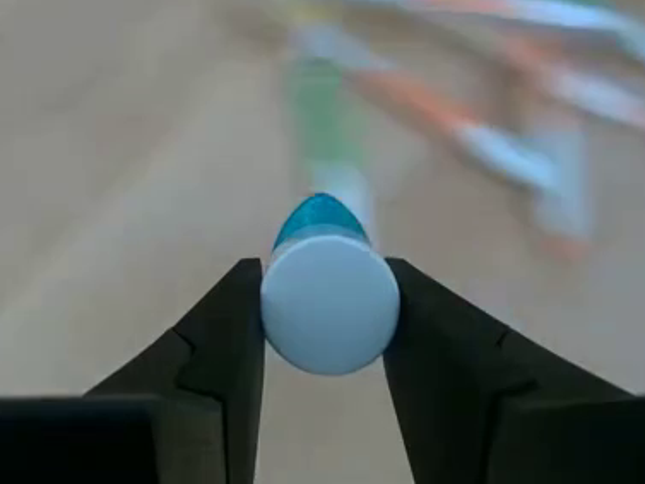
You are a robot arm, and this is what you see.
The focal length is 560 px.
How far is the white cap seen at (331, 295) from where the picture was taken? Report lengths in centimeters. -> Roughly 8.7 centimeters.
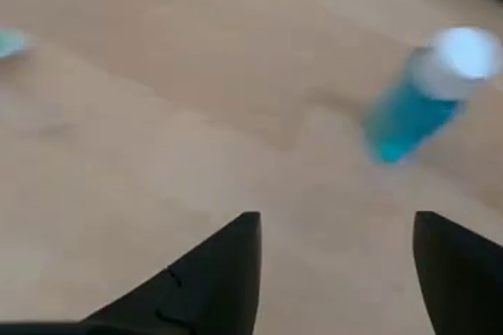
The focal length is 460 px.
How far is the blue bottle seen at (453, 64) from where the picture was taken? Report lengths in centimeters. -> Roughly 17.5 centimeters.
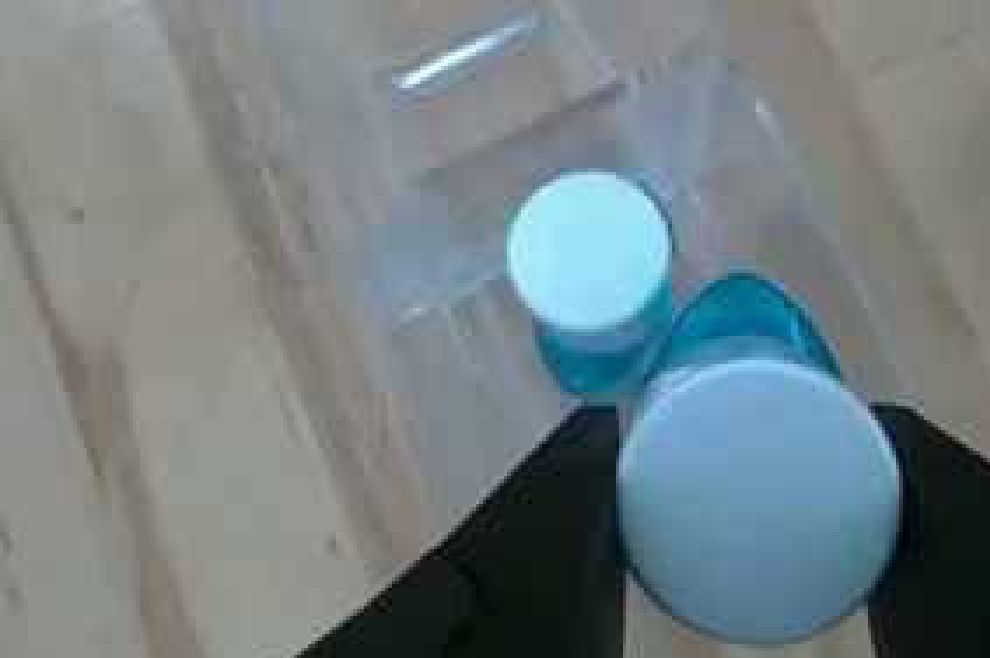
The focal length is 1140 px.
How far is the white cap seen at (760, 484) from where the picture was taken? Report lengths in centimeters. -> Roughly 8.7 centimeters.
